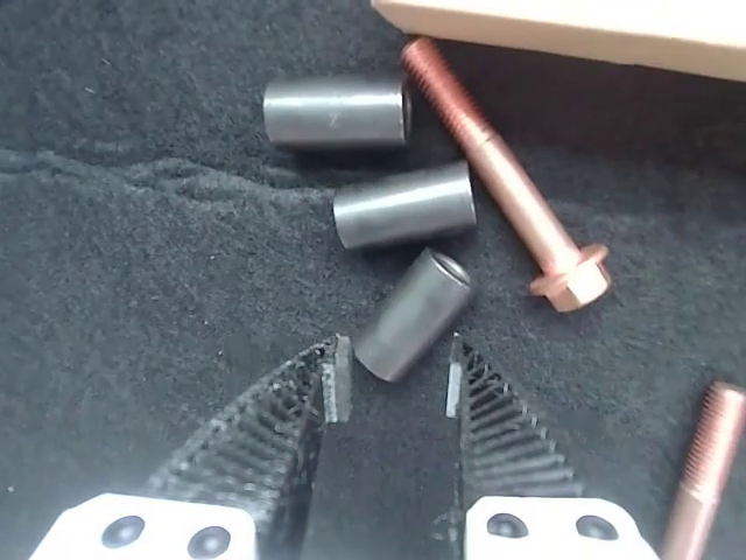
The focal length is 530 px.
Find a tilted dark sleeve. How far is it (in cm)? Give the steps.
Position in the image: (414, 313)
Endpoints: (368, 370), (458, 262)
Size in pixels = √((458 - 368)² + (370 - 262)²) = 141 px
Physical size ≈ 3.9 cm
Depth = focal length × physical size / size in pixels = 530 × 3.9 / 141 = 14.7 cm
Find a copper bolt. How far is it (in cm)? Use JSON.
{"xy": [501, 180], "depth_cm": 13.6}
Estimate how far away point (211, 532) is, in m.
0.075
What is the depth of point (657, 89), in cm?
13.0
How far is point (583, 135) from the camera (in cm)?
13.7
